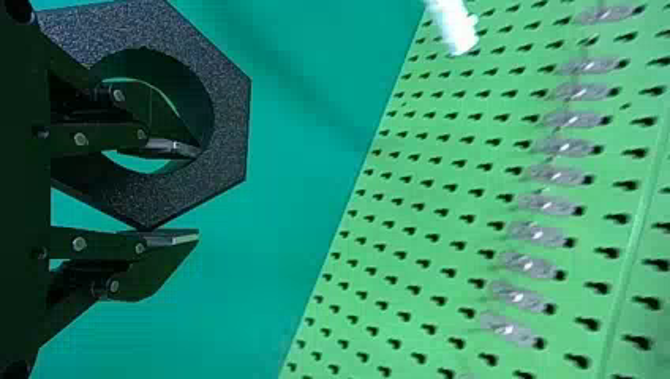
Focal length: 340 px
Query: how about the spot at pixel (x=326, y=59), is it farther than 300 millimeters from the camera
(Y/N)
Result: Y
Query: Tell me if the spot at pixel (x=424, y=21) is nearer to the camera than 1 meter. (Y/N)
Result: Y
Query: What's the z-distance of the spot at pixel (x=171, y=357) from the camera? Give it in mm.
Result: Maybe 621 millimeters.
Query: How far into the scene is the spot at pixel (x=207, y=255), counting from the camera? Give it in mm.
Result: I'd estimate 598 millimeters.
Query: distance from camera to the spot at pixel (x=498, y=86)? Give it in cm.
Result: Looks like 64.8 centimeters.
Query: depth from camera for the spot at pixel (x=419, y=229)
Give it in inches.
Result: Its depth is about 25.4 inches.
